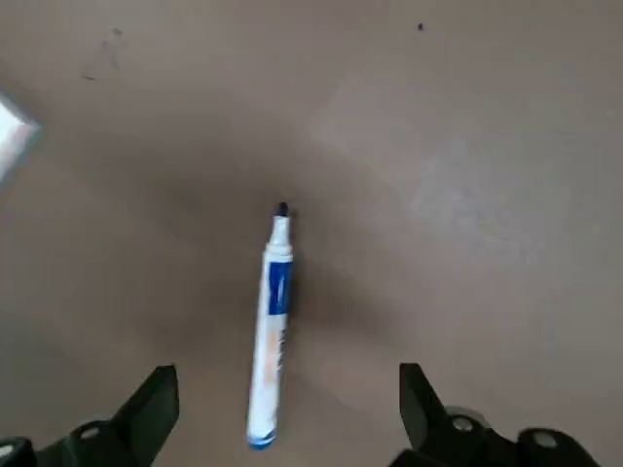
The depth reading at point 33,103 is two hundred three millimetres.
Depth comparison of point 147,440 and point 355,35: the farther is point 355,35.
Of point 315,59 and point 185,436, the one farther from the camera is point 185,436.
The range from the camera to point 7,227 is two hundred thirteen millimetres.
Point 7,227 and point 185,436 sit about one hundred fifty-nine millimetres from each other.
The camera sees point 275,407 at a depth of two hundred nine millimetres.
